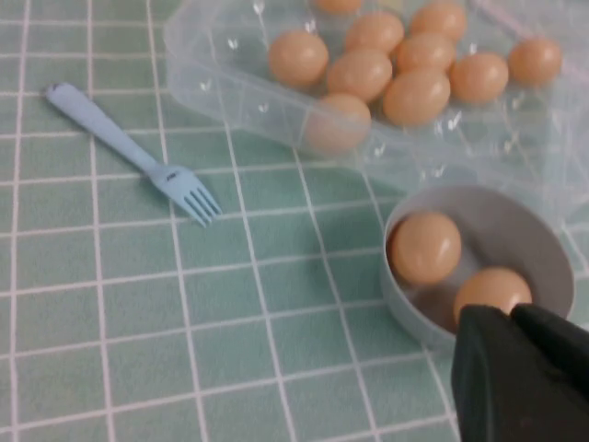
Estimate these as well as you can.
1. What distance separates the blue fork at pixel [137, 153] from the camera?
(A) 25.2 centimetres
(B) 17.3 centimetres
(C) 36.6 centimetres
(C) 36.6 centimetres
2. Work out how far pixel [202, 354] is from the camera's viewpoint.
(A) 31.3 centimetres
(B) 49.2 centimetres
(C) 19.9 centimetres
(A) 31.3 centimetres
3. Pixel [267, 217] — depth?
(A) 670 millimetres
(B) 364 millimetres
(B) 364 millimetres
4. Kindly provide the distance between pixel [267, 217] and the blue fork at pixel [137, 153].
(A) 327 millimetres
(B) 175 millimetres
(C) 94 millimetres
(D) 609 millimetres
(C) 94 millimetres
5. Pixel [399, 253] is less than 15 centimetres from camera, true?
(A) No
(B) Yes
(A) No
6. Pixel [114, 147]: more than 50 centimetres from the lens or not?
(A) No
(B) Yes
(A) No
